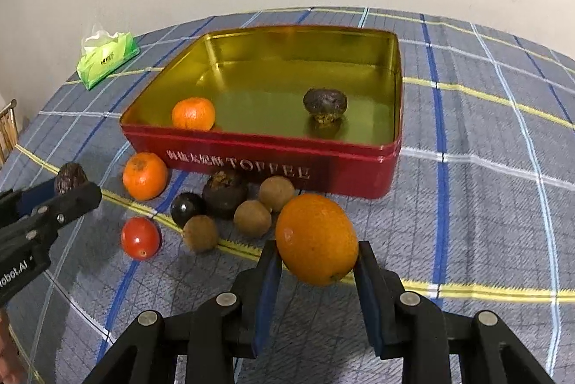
> Do you know how wide the dark wrinkled fruit at pixel <326, 105> is?
(a) 3.5 centimeters (b) 5.2 centimeters
a
> The large orange at pixel <314, 233> width?
(a) 3.1 centimeters (b) 5.7 centimeters
a
> Need depth of the dark wrinkled fruit at pixel <326, 105> from the camera.
(a) 71.5 centimeters (b) 21.1 centimeters (c) 38.8 centimeters (d) 11.4 centimeters
b
